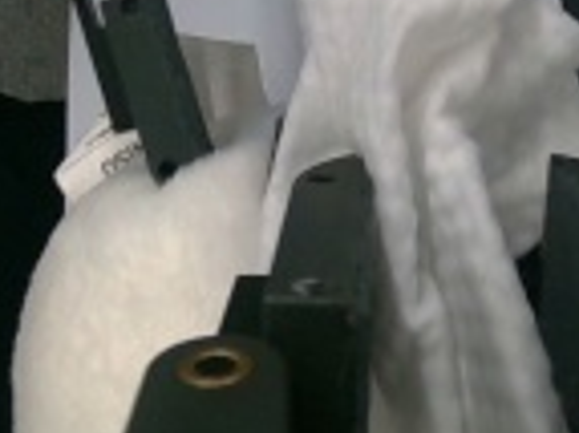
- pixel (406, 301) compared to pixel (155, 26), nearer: Pixel (406, 301)
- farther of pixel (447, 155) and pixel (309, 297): Pixel (447, 155)
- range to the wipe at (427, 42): 9.5 cm
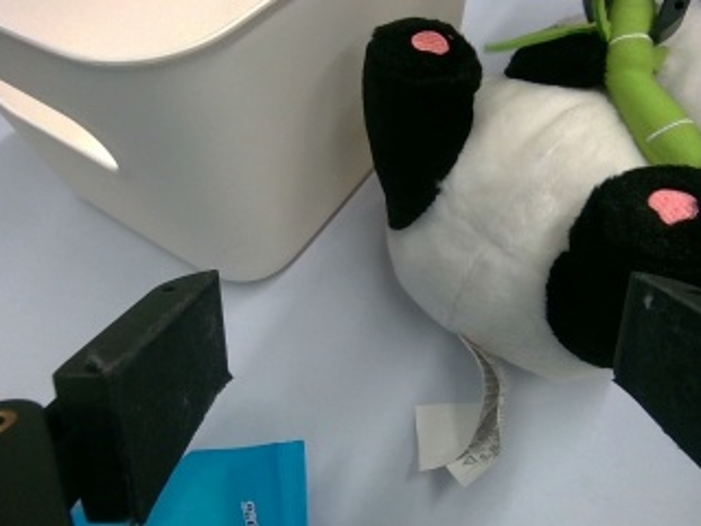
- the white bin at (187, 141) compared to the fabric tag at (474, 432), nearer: The white bin
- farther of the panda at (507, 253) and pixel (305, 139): Pixel (305, 139)
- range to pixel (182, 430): 8.2 cm
